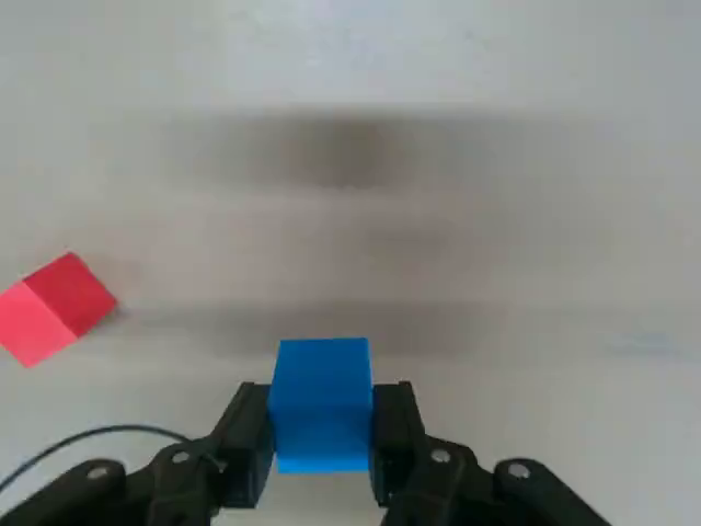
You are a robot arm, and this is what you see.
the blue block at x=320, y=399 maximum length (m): 0.04
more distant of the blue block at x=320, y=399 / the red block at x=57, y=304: red block
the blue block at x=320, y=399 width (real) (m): 0.03
